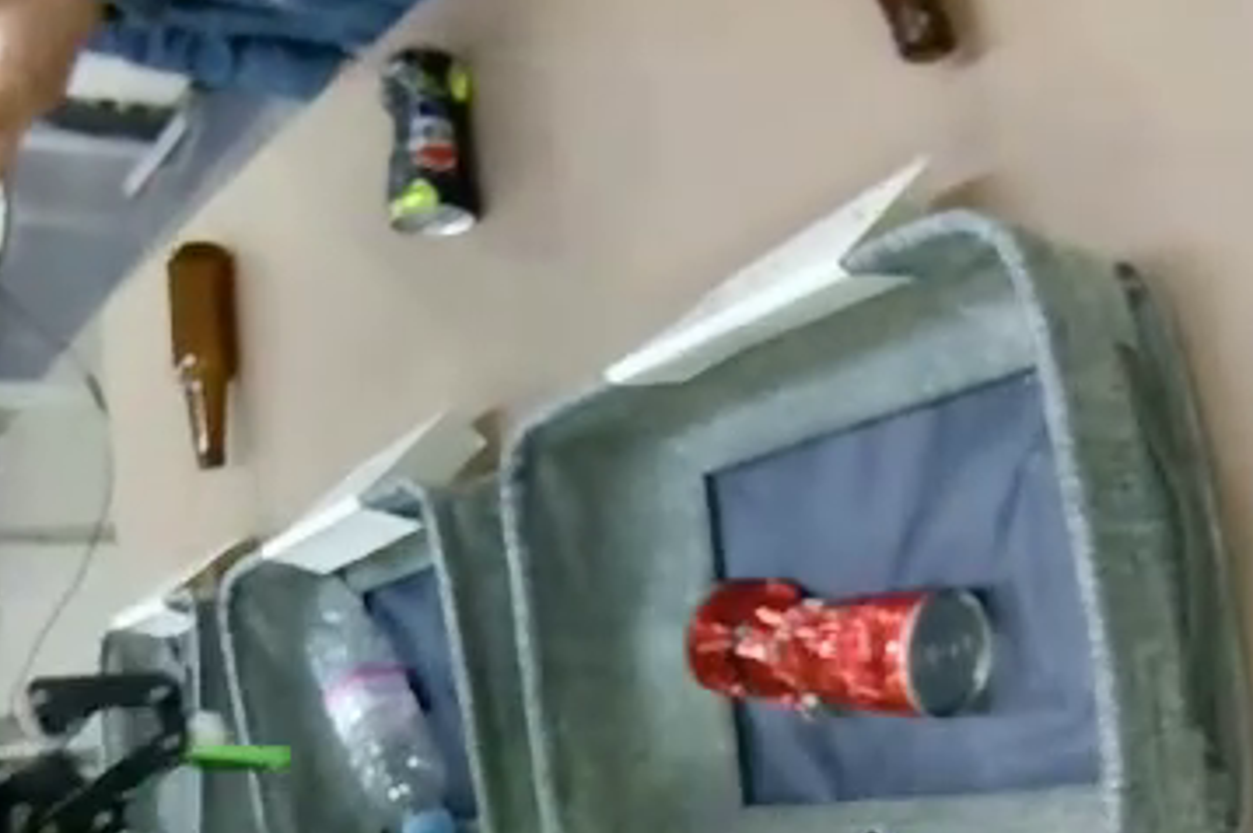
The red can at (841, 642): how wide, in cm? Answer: Approximately 4 centimetres.
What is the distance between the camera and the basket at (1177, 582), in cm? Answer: Approximately 36 centimetres.
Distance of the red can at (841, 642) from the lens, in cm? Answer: Approximately 48 centimetres.
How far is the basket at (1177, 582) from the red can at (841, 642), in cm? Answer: Approximately 15 centimetres.
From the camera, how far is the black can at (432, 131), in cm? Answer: Approximately 73 centimetres.
